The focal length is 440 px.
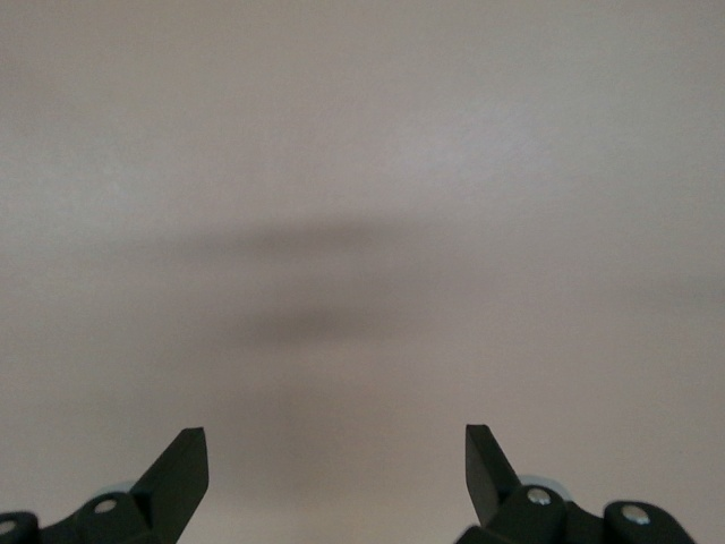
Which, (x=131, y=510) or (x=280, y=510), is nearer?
(x=131, y=510)

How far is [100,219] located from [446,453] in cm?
49.1

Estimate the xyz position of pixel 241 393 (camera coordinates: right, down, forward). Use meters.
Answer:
(-0.150, 0.146, 0.533)

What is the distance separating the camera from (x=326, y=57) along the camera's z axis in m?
0.453

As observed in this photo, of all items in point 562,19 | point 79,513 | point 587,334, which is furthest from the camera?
point 587,334

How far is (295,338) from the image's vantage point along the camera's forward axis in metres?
0.521

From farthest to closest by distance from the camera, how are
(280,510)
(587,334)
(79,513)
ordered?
(280,510) → (587,334) → (79,513)

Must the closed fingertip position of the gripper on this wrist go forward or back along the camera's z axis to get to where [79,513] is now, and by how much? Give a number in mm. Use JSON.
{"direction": "back", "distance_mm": 61}

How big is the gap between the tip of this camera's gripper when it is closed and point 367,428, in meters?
0.392

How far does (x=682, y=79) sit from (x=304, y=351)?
19.65 inches

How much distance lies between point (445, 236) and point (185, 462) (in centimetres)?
39.9

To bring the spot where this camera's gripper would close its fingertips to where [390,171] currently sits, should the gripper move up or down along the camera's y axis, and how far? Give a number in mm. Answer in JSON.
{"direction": "up", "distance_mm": 170}

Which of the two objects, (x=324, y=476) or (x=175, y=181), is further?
(x=324, y=476)

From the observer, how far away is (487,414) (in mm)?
520

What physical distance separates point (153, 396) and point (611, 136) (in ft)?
1.976

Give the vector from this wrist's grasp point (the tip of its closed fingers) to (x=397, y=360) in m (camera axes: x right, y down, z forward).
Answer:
(0.048, 0.043, 0.356)

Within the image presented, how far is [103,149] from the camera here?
1.571 ft

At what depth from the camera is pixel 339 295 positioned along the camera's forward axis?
0.510 meters

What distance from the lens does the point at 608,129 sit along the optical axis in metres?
0.457

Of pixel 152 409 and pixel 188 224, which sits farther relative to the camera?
pixel 152 409

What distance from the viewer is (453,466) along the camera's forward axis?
531 mm

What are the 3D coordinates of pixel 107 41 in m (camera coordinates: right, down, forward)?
(-0.275, -0.248, 0.462)

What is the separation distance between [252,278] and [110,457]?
0.979ft

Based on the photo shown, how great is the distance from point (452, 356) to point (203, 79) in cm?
41.2

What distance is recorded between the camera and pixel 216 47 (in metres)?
0.457

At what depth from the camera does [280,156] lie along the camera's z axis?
47.4 centimetres

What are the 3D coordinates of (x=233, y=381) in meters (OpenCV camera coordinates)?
(-0.159, 0.130, 0.530)
